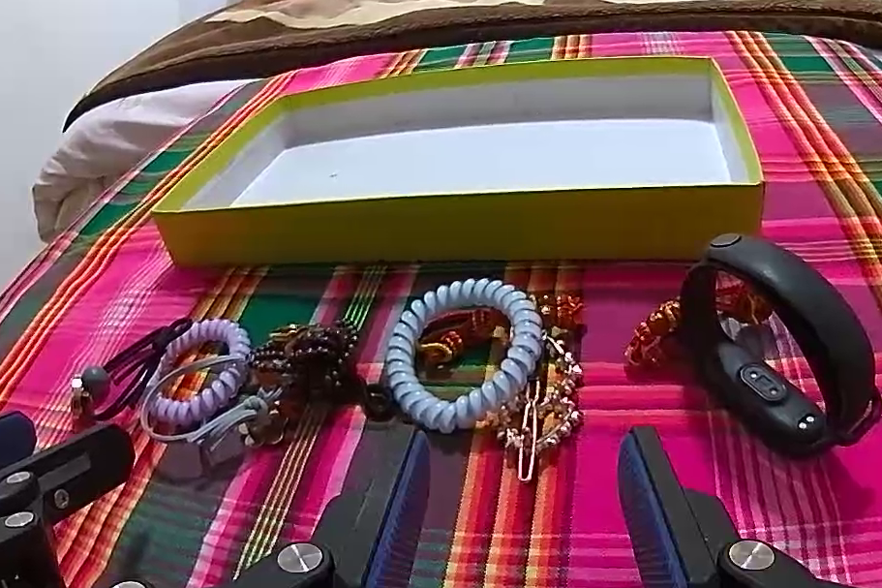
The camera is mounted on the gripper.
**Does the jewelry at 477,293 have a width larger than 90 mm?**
no

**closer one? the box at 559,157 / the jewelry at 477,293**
The jewelry is the nearer one.

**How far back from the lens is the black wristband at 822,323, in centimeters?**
Around 12.6 cm.

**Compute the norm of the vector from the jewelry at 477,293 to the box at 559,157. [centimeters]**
Approximately 12.7 cm.

